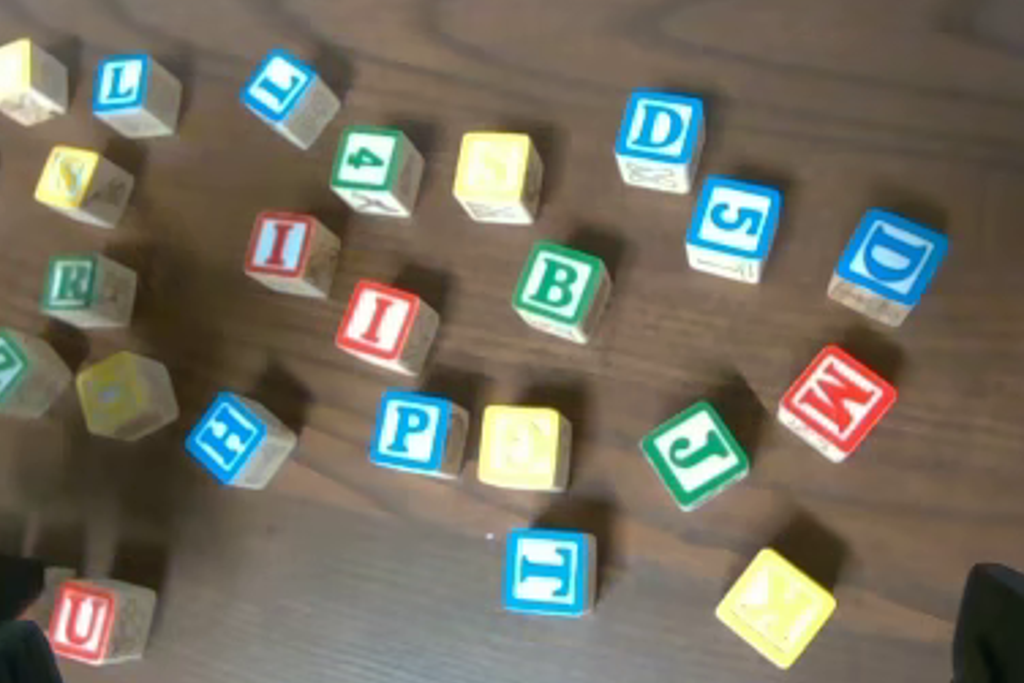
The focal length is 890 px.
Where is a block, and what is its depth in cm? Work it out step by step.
Pixel: (894, 254)
Endpoints: (864, 314), (910, 221)
Size in pixels = √((910 - 864)² + (314 - 221)²) = 104 px
Real size ≈ 3.8 cm
Distance from the camera = focal length × real size / size in pixels = 890 × 3.8 / 104 = 32.5 cm
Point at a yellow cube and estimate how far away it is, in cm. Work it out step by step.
Pixel: (777, 608)
Endpoints: (738, 579), (813, 637)
Size in pixels = √((813 - 738)² + (637 - 579)²) = 95 px
Real size ≈ 3.1 cm
Distance from the camera = focal length × real size / size in pixels = 890 × 3.1 / 95 = 29.0 cm
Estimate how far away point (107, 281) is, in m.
0.430
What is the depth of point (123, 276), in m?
0.441
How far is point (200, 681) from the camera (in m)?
0.391
